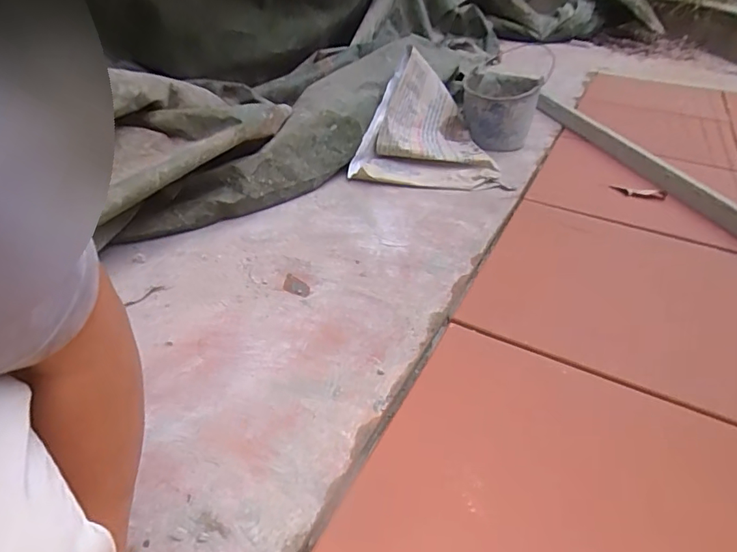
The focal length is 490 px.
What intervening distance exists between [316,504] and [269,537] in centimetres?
5.7

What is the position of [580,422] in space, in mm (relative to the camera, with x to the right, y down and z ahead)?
(282, 195, 657)

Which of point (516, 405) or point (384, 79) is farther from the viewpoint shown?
point (384, 79)

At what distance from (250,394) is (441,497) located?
0.893 ft

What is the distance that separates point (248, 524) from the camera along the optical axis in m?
0.51

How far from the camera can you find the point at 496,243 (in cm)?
102.0

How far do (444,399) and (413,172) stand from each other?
0.72 m

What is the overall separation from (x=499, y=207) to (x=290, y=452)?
2.680ft

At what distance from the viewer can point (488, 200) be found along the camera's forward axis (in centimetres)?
121.0

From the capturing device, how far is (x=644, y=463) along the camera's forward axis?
0.60 metres

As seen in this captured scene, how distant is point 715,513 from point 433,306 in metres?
0.45

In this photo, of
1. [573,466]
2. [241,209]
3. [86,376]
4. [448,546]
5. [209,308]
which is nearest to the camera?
[86,376]

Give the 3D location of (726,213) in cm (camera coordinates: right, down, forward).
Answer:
(87.8, -15.2, 121.0)

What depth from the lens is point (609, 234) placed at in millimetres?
1109

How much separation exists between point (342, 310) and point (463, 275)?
25.6cm

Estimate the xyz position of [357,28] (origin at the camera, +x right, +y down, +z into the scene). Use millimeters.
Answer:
(-45, -969, 1931)

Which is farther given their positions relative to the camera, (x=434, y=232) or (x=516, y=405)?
(x=434, y=232)

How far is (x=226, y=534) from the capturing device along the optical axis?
0.50m

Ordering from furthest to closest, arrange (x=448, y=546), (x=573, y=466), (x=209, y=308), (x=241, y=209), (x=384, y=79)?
1. (x=384, y=79)
2. (x=241, y=209)
3. (x=209, y=308)
4. (x=573, y=466)
5. (x=448, y=546)

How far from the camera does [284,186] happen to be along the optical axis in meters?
1.07

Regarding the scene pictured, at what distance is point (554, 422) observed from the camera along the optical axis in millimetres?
663

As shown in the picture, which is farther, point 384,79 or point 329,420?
point 384,79

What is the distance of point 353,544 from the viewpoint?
0.54 metres
